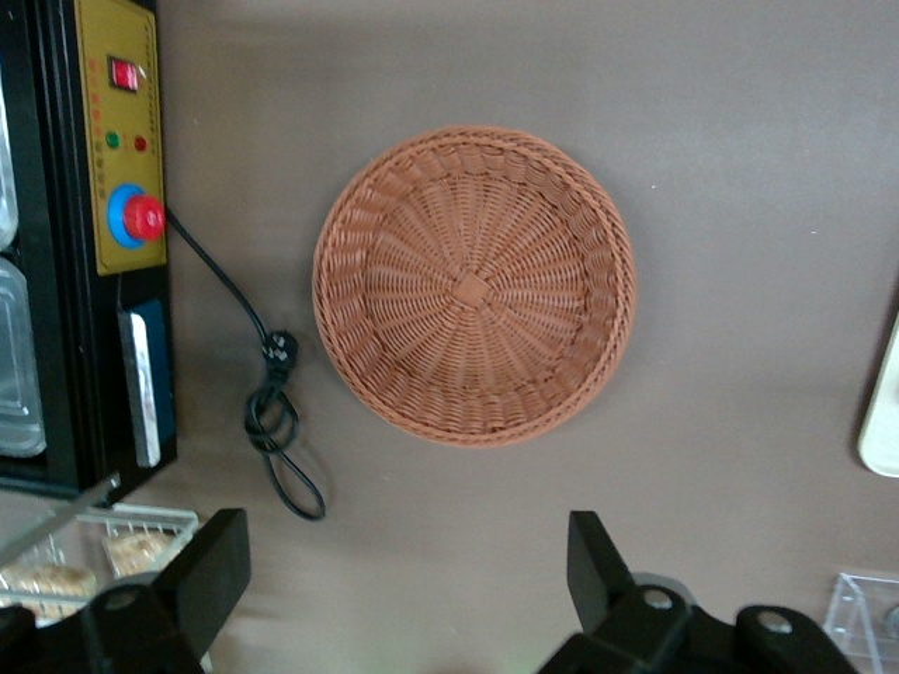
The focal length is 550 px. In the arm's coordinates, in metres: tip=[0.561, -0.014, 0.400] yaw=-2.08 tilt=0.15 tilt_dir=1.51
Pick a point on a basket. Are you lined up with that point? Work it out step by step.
Basket: at (476, 284)
Going straight down, the gripper lands at: (491, 308)
Offset right in the image ≈ -0.015 m
Offset up in the image ≈ 0.024 m
Image right, in the arm's axes = (cos(yaw), sin(yaw)) = (cos(-2.08), sin(-2.08)) = (-0.487, -0.873)
Image up, in the arm's axes = (-sin(yaw), cos(yaw)) = (0.873, -0.487)
Move = offset right × image right + offset up × image up = -0.015 × (-0.487, -0.873) + 0.024 × (0.873, -0.487) = (0.028, 0.001) m
Target = tip + move = (0.561, -0.014) + (0.028, 0.001) = (0.589, -0.013) m
Distance to move = √(0.028² + 0.001²) = 0.028 m
Lined up (within 0.02 m)? 0.028 ≥ 0.02, so no
